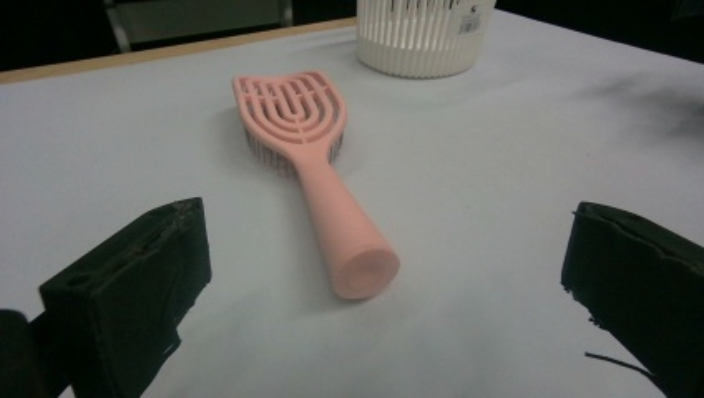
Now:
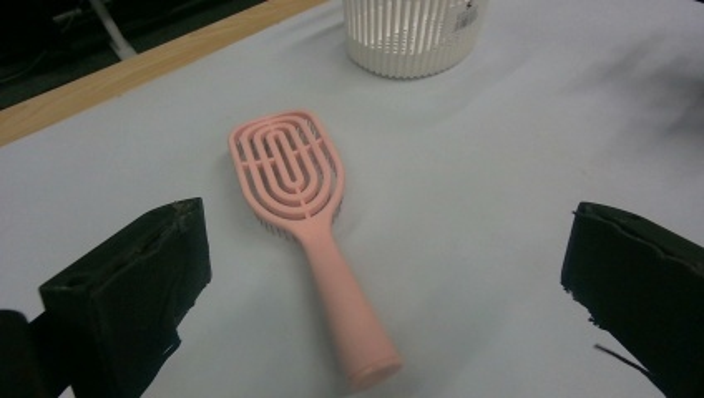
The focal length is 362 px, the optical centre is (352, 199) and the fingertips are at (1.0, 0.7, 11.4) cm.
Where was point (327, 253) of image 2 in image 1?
[322, 169]
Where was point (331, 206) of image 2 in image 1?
[329, 137]
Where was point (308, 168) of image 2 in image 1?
[310, 106]
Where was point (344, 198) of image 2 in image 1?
[344, 137]
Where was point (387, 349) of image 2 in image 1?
[380, 240]
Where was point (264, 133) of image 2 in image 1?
[270, 83]
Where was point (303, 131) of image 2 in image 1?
[309, 83]
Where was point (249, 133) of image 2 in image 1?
[255, 81]
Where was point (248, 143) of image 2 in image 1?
[253, 85]
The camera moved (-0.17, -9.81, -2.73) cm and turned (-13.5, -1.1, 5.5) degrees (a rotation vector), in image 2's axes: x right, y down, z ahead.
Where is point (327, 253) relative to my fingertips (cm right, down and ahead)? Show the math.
Same point in image 1: (322, 169)
Lens distortion: small
With the camera's turn undone = (322, 169) rotated by (13.5, 1.1, -5.5) degrees = (321, 83)
Parallax in y = 83 - 253 = -170 px
Pixels from centre = 83 - 199 = -116 px
Depth = (focal length * move down - pixels from centre * move ahead) / parallax = (362 * (-9.81) - (-116) * (-2.73)) / (-170) = (-3551.22 - 316.68) / (-170) = -3867.9 / (-170) = 22.8 cm
Right of the camera = (x - centre x) * depth / focal length = (327 - 352) * 22.8 / 362 = -1.6 cm
Down from the camera = (y - centre y) * depth / focal length = (253 - 199) * 22.8 / 362 = 3.4 cm
Offset = (right, down, depth) - fingertips = (-1.6, 3.4, 22.8) - (1.0, 0.7, 11.4) = (-2.6, 2.7, 11.4) cm
Would closing now pinch that exact spot? no
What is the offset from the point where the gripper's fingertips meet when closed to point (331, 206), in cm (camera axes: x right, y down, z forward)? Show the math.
Same point in image 1: (329, 137)
Lens distortion: small
With the camera's turn undone = (329, 137) rotated by (13.5, 1.1, -5.5) degrees = (324, 46)
Parallax in y = 46 - 206 = -160 px
Pixels from centre = 46 - 199 = -153 px
Depth = (focal length * move down - pixels from centre * move ahead) / parallax = (362 * (-9.81) - (-153) * (-2.73)) / (-160) = (-3551.22 - 417.69) / (-160) = -3968.91 / (-160) = 24.8 cm
Right of the camera = (x - centre x) * depth / focal length = (331 - 352) * 24.8 / 362 = -1.4 cm
Down from the camera = (y - centre y) * depth / focal length = (206 - 199) * 24.8 / 362 = 0.5 cm
Offset = (right, down, depth) - fingertips = (-1.4, 0.5, 24.8) - (1.0, 0.7, 11.4) = (-2.4, -0.2, 13.4) cm
Would closing now pinch that exact spot? no
